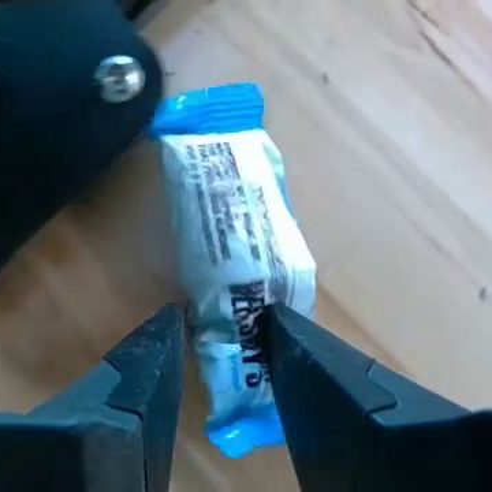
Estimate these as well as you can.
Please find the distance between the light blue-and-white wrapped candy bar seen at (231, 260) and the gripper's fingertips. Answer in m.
0.018
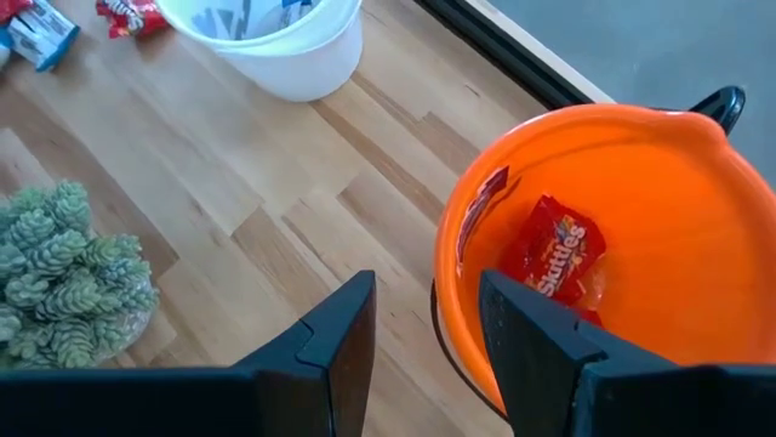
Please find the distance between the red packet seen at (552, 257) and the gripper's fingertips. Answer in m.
0.214
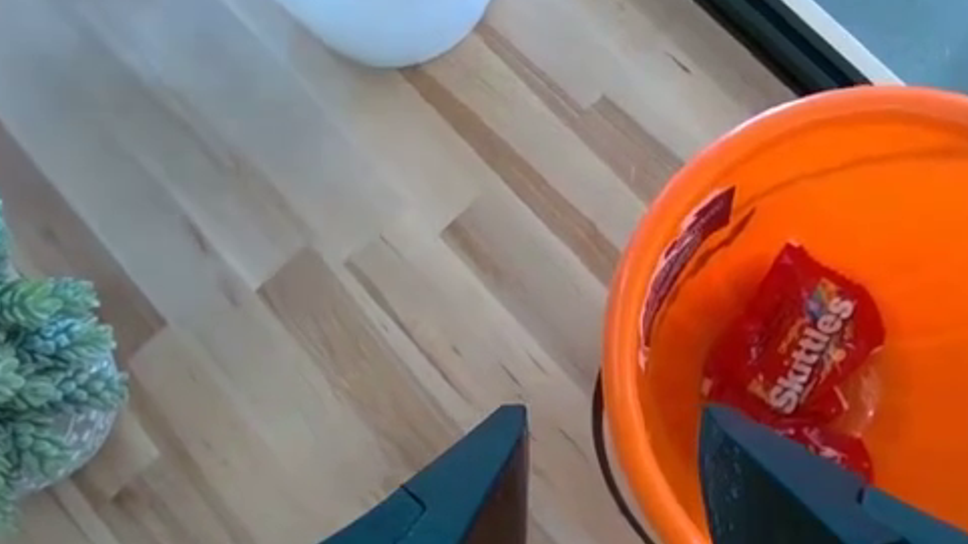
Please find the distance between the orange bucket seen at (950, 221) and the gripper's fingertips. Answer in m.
0.182
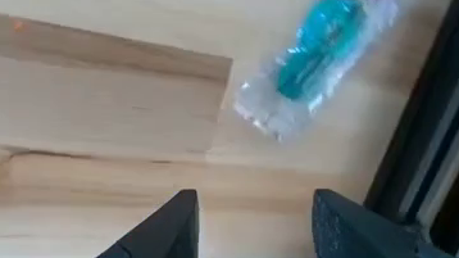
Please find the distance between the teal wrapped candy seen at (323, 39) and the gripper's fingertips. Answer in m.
0.078
